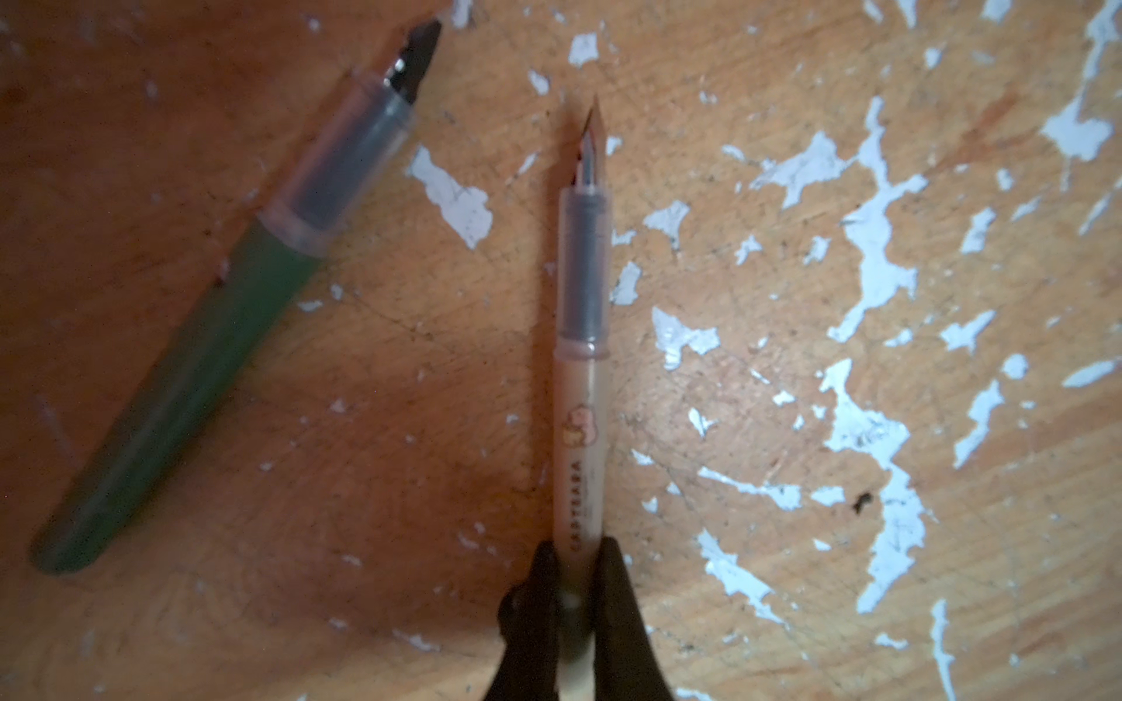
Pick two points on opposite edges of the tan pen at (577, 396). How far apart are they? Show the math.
Physical size: about 1.1 cm
Edge pixels: (554, 396), (607, 397)
Size in the image = sqrt((607 - 554)^2 + (397 - 396)^2) = 53 px
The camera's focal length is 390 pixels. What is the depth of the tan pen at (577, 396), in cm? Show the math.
Depth = focal length * physical size / size in the image = 390 * 1.1 / 53 = 8.1 cm
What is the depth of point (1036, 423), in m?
0.105
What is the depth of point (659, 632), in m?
0.105
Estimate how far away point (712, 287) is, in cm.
8.9
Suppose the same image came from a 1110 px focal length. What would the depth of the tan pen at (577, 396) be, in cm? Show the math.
Depth = focal length * physical size / size in the image = 1110 * 1.1 / 53 = 23.0 cm
